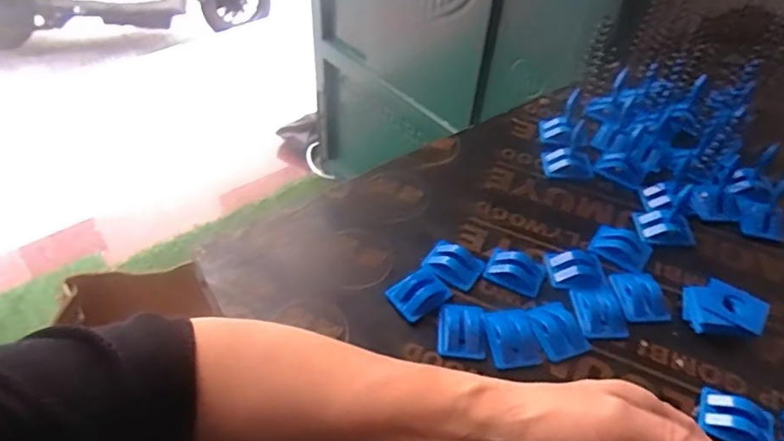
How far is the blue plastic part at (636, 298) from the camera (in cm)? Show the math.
Edges: (610, 275), (670, 319)
Real span ≈ 5.9 cm
Span in pixels = √((670 - 610)² + (319 - 275)²) = 74 px
Focal length ≈ 570 px
Distance = focal length × real span / span in pixels = 570 × 5.9 / 74 = 45.4 cm
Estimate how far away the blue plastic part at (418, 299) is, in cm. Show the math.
Edges: (395, 309), (441, 280)
Real span ≈ 4.3 cm
Span in pixels = √((441 - 395)² + (309 - 280)²) = 54 px
Distance = focal length × real span / span in pixels = 570 × 4.3 / 54 = 45.4 cm
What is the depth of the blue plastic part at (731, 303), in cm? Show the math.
Edges: (682, 305), (769, 308)
Real span ≈ 6.7 cm
Span in pixels = √((769 - 682)² + (308 - 305)²) = 87 px
Distance = focal length × real span / span in pixels = 570 × 6.7 / 87 = 43.9 cm
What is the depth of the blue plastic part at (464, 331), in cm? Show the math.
Edges: (461, 304), (461, 358)
Real span ≈ 4.1 cm
Span in pixels = 358 - 304 = 54 px
Distance = focal length × real span / span in pixels = 570 × 4.1 / 54 = 43.3 cm
